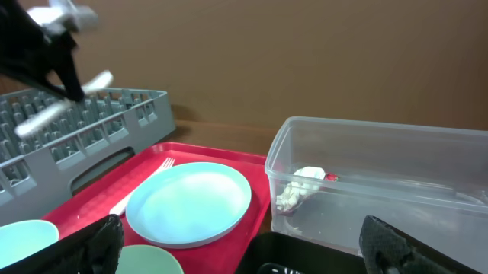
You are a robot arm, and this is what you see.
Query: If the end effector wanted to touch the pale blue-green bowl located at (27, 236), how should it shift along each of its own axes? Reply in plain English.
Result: In the end effector's own frame, reaching the pale blue-green bowl located at (27, 236) takes a move of 258 mm left, 161 mm down and 145 mm forward.
